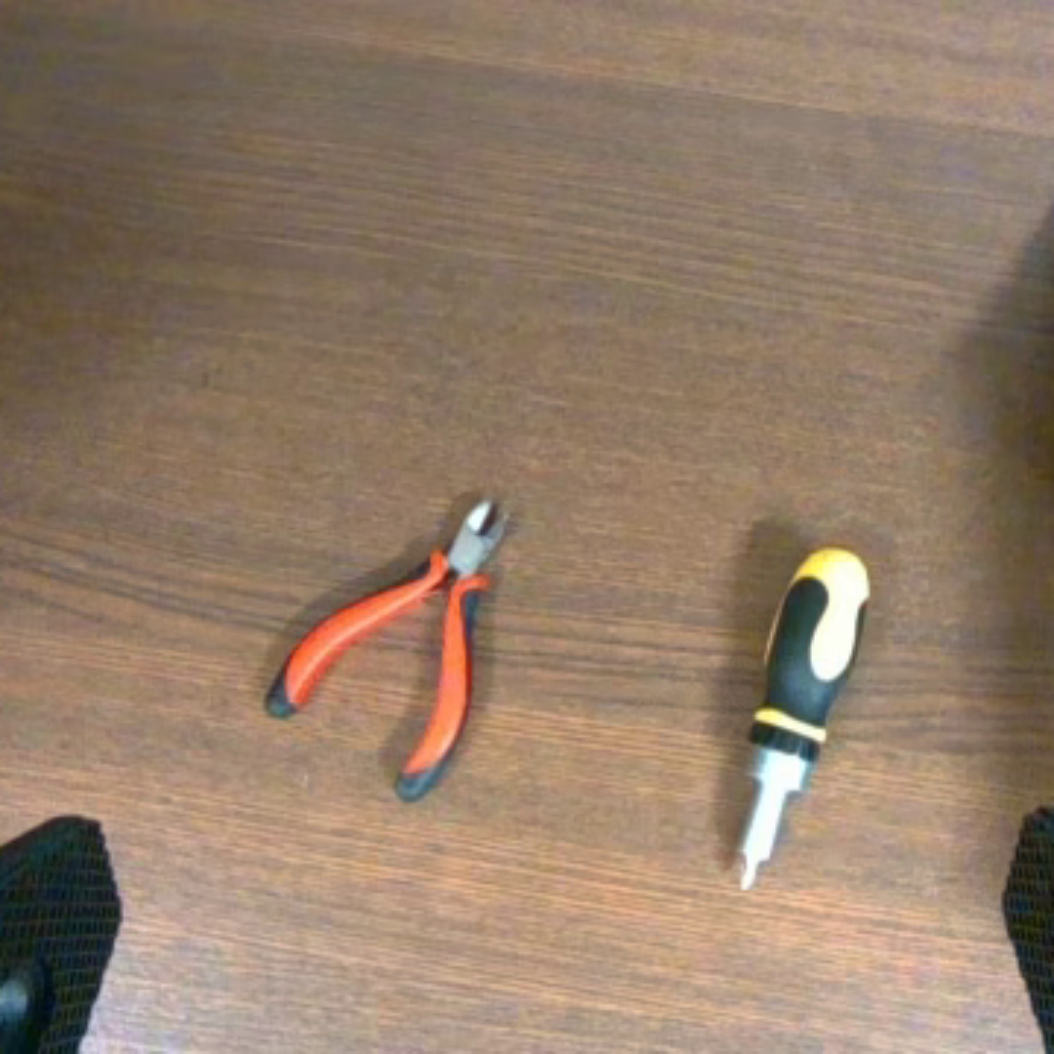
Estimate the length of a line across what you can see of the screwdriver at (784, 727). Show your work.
Actual span: about 11.2 cm
Edge pixels: (740, 860), (843, 552)
Apparent span = sqrt((843 - 740)^2 + (860 - 552)^2) = 325 px
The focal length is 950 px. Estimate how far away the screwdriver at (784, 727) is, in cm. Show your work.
Distance = focal length * actual span / apparent span = 950 * 11.2 / 325 = 32.7 cm
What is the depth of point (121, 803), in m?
0.333
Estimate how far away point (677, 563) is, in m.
0.361
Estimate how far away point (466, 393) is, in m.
0.380
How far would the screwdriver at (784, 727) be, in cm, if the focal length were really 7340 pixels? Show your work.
Distance = focal length * actual span / apparent span = 7340 * 11.2 / 325 = 252.9 cm
